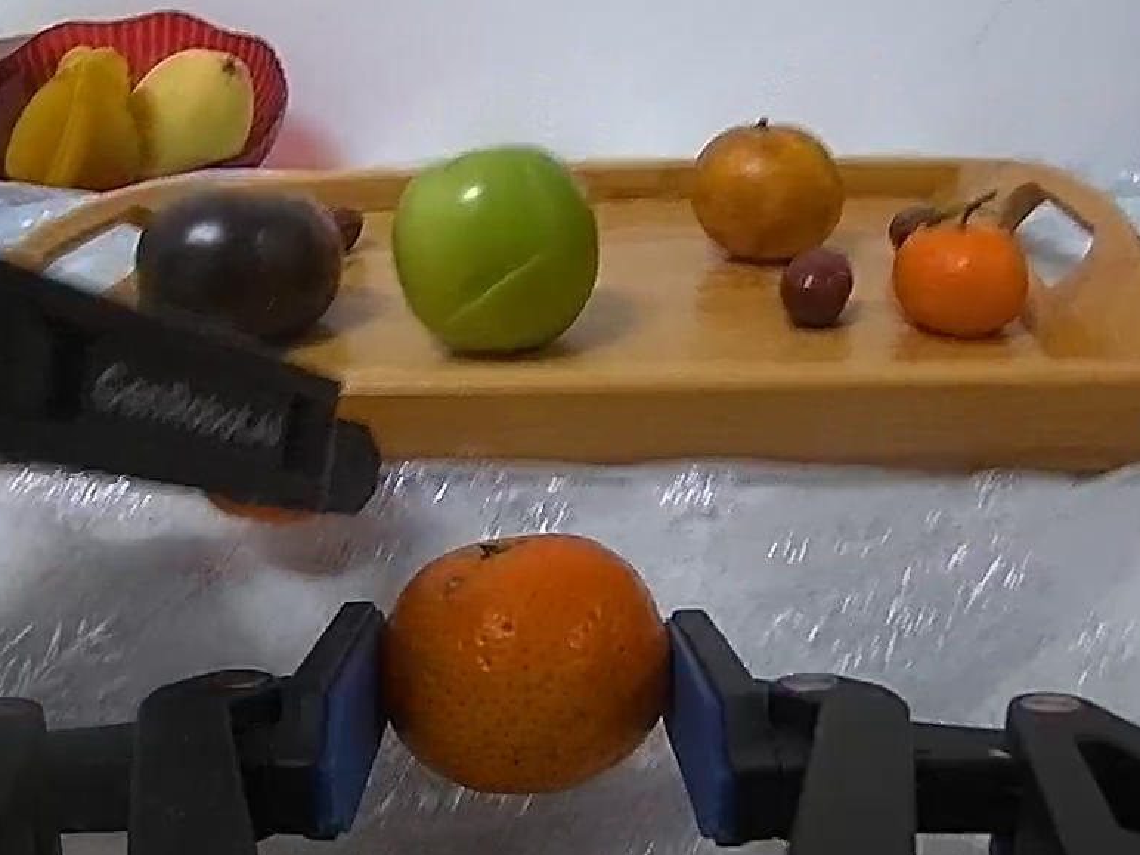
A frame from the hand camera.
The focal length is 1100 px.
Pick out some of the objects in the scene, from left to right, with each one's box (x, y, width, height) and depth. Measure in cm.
yellow pear: [131, 47, 123, 130], 60.7 cm
green apple: [390, 146, 210, 208], 29.0 cm
brown round fruit: [690, 121, 155, 142], 36.1 cm
brown round fruit: [780, 247, 74, 82], 31.1 cm

